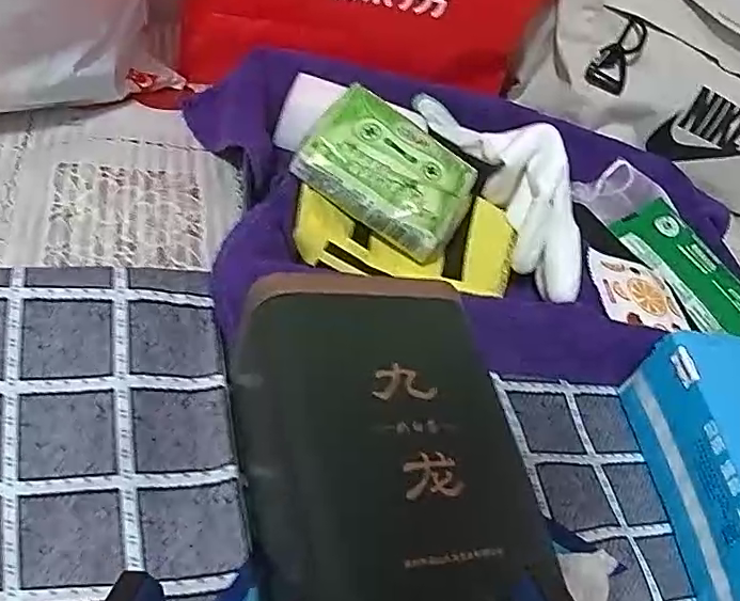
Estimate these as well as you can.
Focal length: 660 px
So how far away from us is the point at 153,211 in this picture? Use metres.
0.318 metres, roughly.
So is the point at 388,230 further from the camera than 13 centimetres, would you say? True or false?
True.
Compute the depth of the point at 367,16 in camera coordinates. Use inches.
15.7 inches or so.
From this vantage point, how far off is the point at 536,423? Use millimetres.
Around 293 millimetres.
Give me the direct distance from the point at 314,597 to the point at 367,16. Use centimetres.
It comes to 35.8 centimetres.
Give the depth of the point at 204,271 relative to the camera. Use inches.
It's roughly 11.1 inches from the lens.
